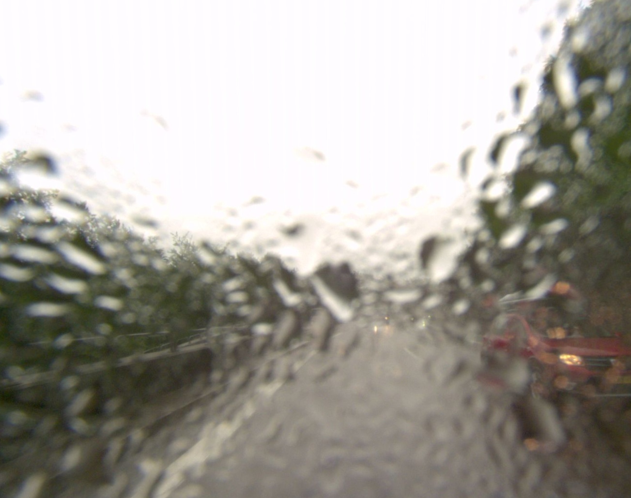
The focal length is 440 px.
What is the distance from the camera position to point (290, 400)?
8380 mm

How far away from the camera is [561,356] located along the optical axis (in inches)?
304

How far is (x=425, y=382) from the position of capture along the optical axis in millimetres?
9932

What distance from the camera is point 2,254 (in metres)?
28.9

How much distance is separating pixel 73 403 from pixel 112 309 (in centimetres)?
2531

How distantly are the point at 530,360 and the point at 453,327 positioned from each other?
30.0 metres

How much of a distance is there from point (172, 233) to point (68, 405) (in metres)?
62.9

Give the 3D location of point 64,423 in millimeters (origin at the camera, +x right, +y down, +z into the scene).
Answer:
(-2905, 2034, 5093)

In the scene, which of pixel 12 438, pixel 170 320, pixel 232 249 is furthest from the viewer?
pixel 232 249

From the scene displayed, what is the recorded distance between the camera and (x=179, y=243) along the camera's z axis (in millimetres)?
66268

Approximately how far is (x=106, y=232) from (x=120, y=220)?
8088mm

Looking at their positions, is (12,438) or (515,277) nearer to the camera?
(12,438)

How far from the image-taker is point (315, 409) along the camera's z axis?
7.47 m

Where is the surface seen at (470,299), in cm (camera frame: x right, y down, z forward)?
(1221, 395, 3350)

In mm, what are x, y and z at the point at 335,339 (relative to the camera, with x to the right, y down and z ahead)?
(1338, 5922, 27933)

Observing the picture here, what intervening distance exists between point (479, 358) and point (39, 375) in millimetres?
28897

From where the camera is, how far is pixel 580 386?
7.58 metres

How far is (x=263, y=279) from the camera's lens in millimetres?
75541

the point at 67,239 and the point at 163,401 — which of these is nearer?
the point at 163,401

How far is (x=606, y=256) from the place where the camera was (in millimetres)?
14430

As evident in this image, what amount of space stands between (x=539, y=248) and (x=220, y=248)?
56237mm

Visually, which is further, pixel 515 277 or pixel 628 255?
pixel 515 277

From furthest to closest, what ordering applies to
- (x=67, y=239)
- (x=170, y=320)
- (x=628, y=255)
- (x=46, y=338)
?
(x=67, y=239)
(x=170, y=320)
(x=46, y=338)
(x=628, y=255)
